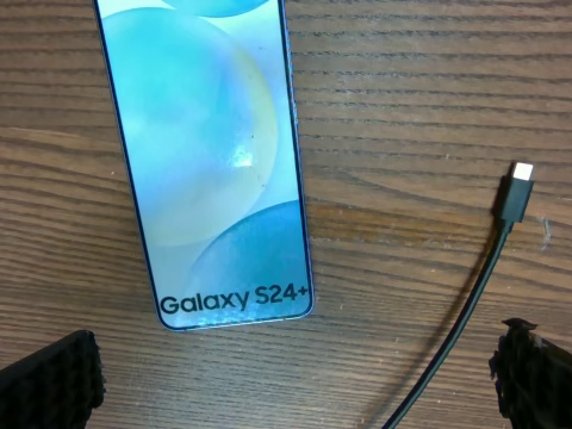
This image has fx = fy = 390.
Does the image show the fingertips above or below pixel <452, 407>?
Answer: above
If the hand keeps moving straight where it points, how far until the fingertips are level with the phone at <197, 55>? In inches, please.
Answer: 4
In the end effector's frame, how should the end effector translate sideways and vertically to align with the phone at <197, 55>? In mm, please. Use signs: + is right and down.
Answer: -36, -61
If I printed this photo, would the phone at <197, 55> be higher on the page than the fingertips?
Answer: yes
